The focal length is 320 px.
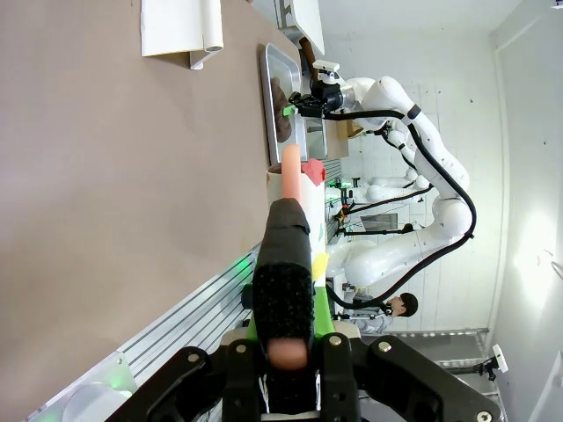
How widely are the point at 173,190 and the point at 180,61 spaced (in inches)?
8.16

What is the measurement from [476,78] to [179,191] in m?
4.118

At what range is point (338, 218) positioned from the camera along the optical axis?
2.498 meters

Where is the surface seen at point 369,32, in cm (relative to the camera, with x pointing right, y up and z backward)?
(106.2, 252.1, -347.3)

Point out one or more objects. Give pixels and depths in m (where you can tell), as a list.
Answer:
- table (106, 175): 0.314 m
- lint roller (291, 180)

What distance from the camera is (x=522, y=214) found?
2.879 meters

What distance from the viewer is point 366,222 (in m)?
2.978

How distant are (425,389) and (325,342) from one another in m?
0.038

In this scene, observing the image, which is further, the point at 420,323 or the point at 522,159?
the point at 420,323

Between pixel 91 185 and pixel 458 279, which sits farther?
pixel 458 279

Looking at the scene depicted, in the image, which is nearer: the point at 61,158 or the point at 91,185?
the point at 61,158

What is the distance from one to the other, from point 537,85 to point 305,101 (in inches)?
116.87

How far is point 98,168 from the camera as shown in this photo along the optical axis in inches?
11.89

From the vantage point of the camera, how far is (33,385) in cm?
20.2

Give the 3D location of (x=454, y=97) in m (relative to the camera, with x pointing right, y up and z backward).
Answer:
(2.065, 1.615, -3.338)

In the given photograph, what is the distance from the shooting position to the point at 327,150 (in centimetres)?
231.9

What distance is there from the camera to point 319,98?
2.584ft

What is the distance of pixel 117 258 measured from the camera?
1.090 ft
